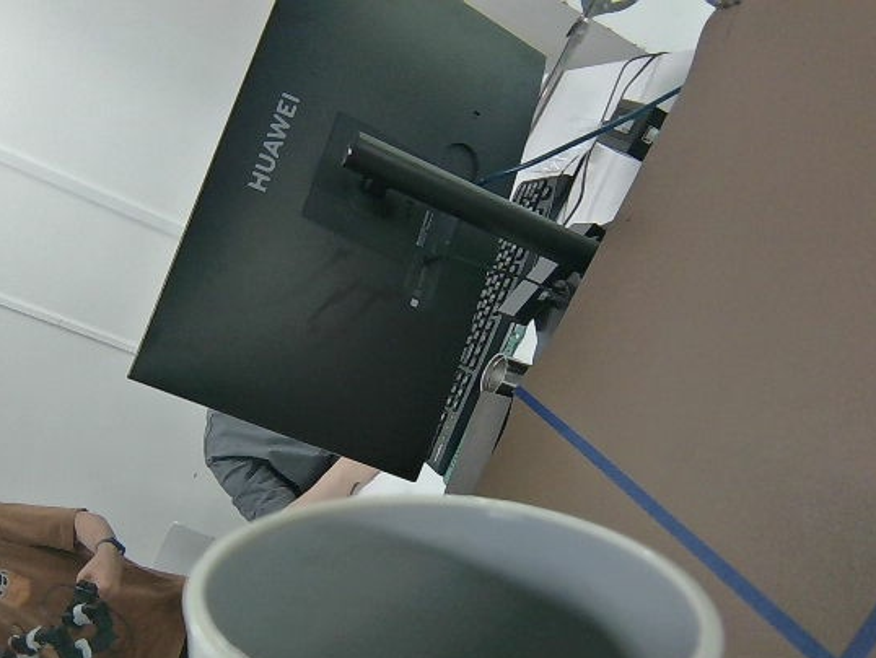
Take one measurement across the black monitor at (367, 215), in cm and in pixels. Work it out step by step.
Real span ≈ 31.3 cm
Endpoints: (213, 160), (491, 260)
Span in pixels = √((491 - 213)² + (260 - 160)²) = 295 px
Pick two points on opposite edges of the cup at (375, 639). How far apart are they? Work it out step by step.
Real span ≈ 8.9 cm
Endpoints: (189, 639), (722, 639)
Span in pixels = 722 - 189 = 533 px
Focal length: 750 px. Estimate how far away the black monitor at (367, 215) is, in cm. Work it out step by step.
Depth = focal length × real span / span in pixels = 750 × 31.3 / 295 = 79.6 cm
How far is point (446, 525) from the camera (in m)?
0.168
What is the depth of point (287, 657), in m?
0.162
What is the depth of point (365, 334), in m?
0.773
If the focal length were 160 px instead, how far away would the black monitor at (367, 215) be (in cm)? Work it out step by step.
Depth = focal length × real span / span in pixels = 160 × 31.3 / 295 = 17.0 cm
